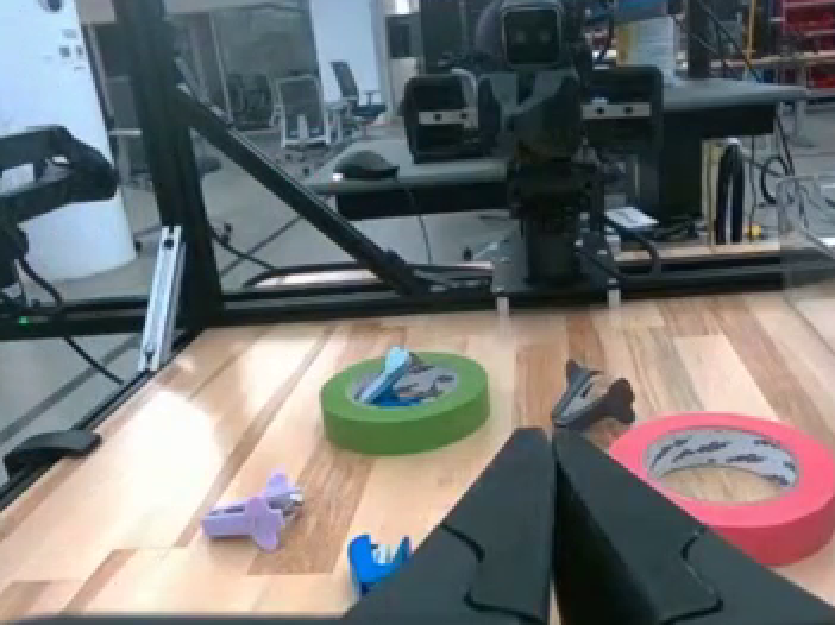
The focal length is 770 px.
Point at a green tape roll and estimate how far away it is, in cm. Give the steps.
Position in the image: (377, 431)
Opposite edges: (324, 416), (487, 393)
Size in pixels = √((487 − 324)² + (416 − 393)²) = 165 px
Physical size ≈ 11.1 cm
Depth = focal length × physical size / size in pixels = 770 × 11.1 / 165 = 51.8 cm
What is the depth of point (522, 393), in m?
0.576
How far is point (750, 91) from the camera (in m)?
1.163
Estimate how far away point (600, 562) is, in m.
0.074
